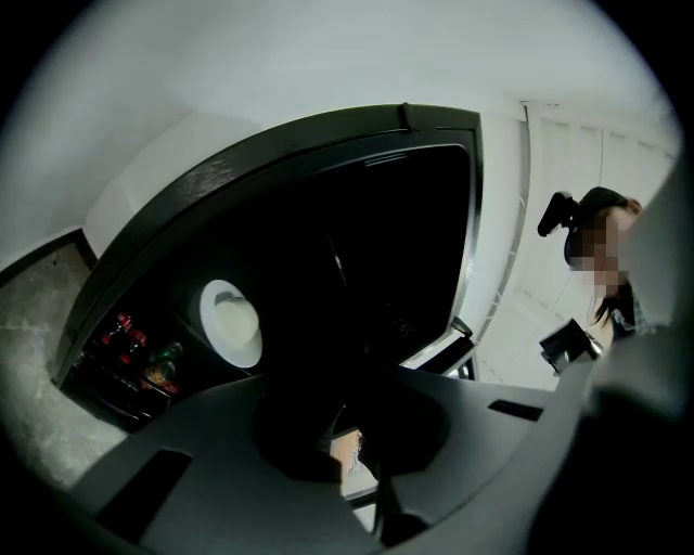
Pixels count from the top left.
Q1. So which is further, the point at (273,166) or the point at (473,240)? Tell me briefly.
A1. The point at (473,240), I'd say.

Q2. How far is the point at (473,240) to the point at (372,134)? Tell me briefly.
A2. About 159 millimetres apart.

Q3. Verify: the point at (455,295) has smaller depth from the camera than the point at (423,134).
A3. no

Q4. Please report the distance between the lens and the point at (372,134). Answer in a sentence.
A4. It's about 87 millimetres away.

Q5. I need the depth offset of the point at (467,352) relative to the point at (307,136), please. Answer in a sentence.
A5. The point at (467,352) sits 165 millimetres further back.

